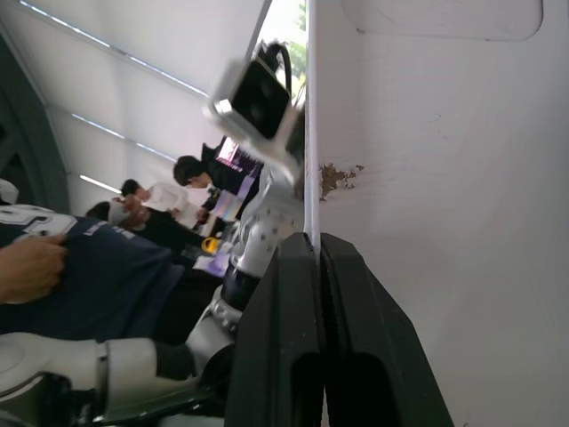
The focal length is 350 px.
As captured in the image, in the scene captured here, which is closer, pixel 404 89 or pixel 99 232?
pixel 404 89

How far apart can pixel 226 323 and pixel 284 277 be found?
0.281m

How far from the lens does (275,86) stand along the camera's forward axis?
0.711ft

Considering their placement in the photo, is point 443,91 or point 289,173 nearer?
point 443,91

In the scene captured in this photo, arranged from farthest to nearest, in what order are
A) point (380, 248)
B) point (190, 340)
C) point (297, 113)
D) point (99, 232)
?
point (99, 232)
point (190, 340)
point (297, 113)
point (380, 248)

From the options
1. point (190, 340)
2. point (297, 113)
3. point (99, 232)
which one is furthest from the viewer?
point (99, 232)

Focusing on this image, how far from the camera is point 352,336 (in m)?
0.061

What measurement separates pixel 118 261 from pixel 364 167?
36.02 inches

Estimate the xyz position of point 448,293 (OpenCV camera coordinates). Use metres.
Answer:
(0.054, 0.026, 0.112)

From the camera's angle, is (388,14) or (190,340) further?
(190,340)

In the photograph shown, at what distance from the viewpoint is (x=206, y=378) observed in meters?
0.331

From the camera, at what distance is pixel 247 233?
0.315 metres

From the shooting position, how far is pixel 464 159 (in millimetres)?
126

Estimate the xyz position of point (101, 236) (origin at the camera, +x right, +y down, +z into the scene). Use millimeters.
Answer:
(-480, 63, 942)

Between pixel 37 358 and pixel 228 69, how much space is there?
26.4cm

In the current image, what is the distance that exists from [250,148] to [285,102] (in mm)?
36

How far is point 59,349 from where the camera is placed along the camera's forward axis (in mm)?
291

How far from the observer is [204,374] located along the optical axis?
0.332m

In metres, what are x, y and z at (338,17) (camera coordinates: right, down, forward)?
(0.023, -0.076, 0.135)

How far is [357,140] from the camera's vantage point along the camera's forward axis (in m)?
0.124

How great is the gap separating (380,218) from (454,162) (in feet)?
0.122

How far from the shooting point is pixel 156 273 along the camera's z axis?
0.927 meters
